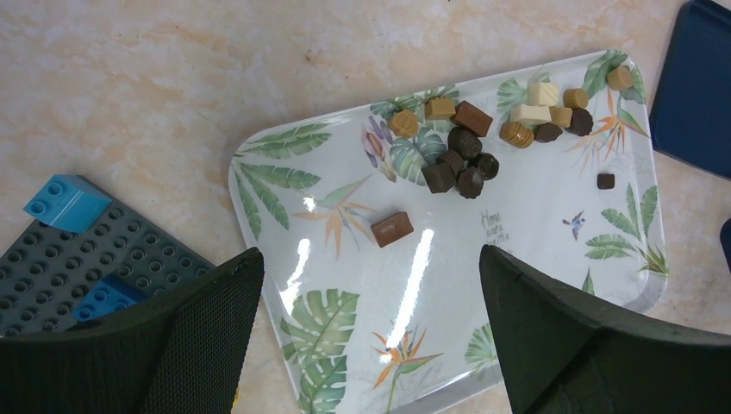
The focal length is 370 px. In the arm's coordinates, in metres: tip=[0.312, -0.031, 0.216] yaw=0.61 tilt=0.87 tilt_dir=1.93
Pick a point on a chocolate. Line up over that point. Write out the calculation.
Chocolate: pixel (465, 154)
Where the gripper would land: (311, 222)
Error right in the picture: about 0.143 m
Error up in the picture: about 0.062 m
Picture right, in the arm's axes = (cos(yaw), sin(yaw)) = (cos(0.61), sin(0.61)) = (0.820, 0.573)
Picture up, in the arm's axes = (-sin(yaw), cos(yaw)) = (-0.573, 0.820)
Move = error right * picture right + error up * picture up = 0.143 * (0.820, 0.573) + 0.062 * (-0.573, 0.820) = (0.082, 0.133) m
Target = tip + move = (0.312, -0.031) + (0.082, 0.133) = (0.394, 0.102) m
Distance to move = sqrt(0.082^2 + 0.133^2) = 0.156 m
Lined up before moving (within 0.02 m)? 0.156 >= 0.02, so no
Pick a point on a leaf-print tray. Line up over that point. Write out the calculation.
Leaf-print tray: pixel (534, 242)
Where the gripper would land: (311, 222)
Error right in the picture: about 0.238 m
Error up in the picture: about -0.026 m
Picture right, in the arm's axes = (cos(yaw), sin(yaw)) = (cos(0.61), sin(0.61)) = (0.820, 0.573)
Picture up, in the arm's axes = (-sin(yaw), cos(yaw)) = (-0.573, 0.820)
Move = error right * picture right + error up * picture up = 0.238 * (0.820, 0.573) + (-0.026) * (-0.573, 0.820) = (0.210, 0.115) m
Target = tip + move = (0.312, -0.031) + (0.210, 0.115) = (0.522, 0.084) m
Distance to move = sqrt(0.210^2 + 0.115^2) = 0.239 m
Lined up before moving (within 0.02 m)? 0.239 >= 0.02, so no
